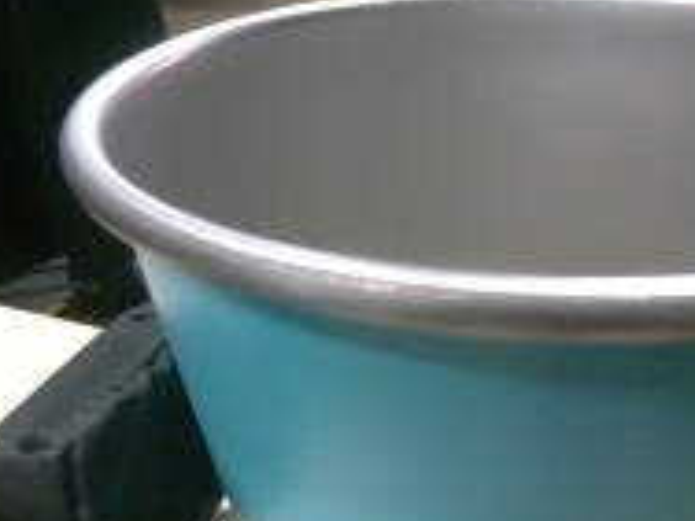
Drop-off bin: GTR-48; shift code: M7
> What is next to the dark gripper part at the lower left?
a blue metal-rimmed container
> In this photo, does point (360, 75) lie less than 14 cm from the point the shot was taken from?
Yes
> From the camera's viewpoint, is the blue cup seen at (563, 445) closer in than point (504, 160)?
Yes
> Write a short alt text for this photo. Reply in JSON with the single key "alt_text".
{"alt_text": "Close-up of a blue container with a shiny silver rim and a grey inside"}
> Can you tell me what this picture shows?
It shows a close view of a light blue, round container with a rolled silver rim, with a dark gripper part beside it.
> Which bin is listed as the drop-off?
GTR-48
